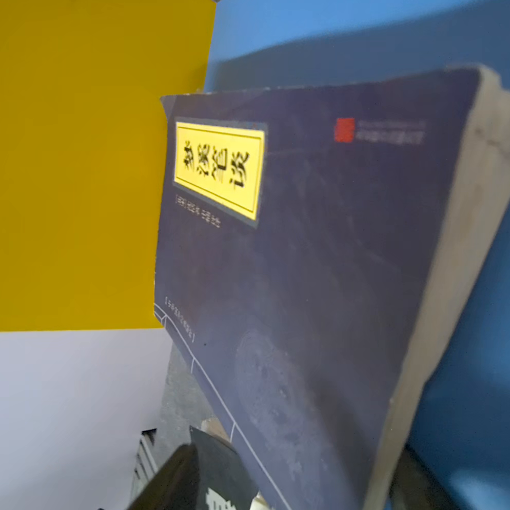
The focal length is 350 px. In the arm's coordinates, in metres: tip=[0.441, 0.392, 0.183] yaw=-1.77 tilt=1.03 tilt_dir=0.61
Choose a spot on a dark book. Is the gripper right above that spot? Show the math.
Dark book: pixel (337, 195)
Spot straight below the gripper: (311, 457)
Offset right in the picture ≈ 0.021 m
Offset up in the picture ≈ 0.066 m
Picture right, in the arm's axes = (cos(yaw), sin(yaw)) = (cos(-1.77), sin(-1.77)) = (-0.198, -0.980)
Picture up, in the arm's axes = (-sin(yaw), cos(yaw)) = (0.980, -0.198)
Move = offset right × picture right + offset up × picture up = 0.021 × (-0.198, -0.980) + 0.066 × (0.980, -0.198) = (0.061, -0.034) m
Target = tip + move = (0.441, 0.392) + (0.061, -0.034) = (0.502, 0.358) m
Distance to move = √(0.061² + (-0.034)²) = 0.070 m
Lined up (within 0.02 m)? 0.070 ≥ 0.02, so no
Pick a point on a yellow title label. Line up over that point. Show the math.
Yellow title label: pixel (217, 153)
Spot straight below the gripper: (311, 457)
Offset right in the picture ≈ -0.048 m
Offset up in the picture ≈ 0.103 m
Picture right, in the arm's axes = (cos(yaw), sin(yaw)) = (cos(-1.77), sin(-1.77)) = (-0.198, -0.980)
Picture up, in the arm's axes = (-sin(yaw), cos(yaw)) = (0.980, -0.198)
Move = offset right × picture right + offset up × picture up = -0.048 × (-0.198, -0.980) + 0.103 × (0.980, -0.198) = (0.110, 0.027) m
Target = tip + move = (0.441, 0.392) + (0.110, 0.027) = (0.551, 0.419) m
Distance to move = √(0.110² + 0.027²) = 0.113 m
Already lined up (within 0.02 m)? 0.113 ≥ 0.02, so no
